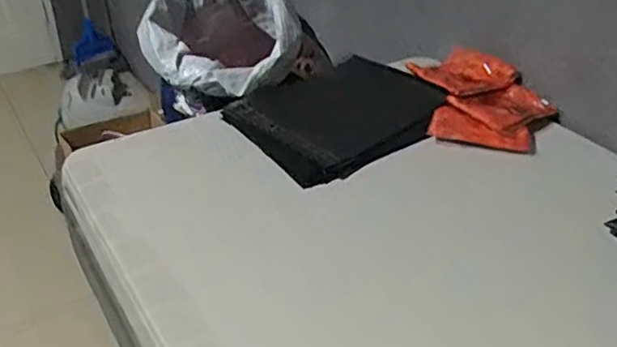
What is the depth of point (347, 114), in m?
0.82
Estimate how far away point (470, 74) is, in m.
0.89
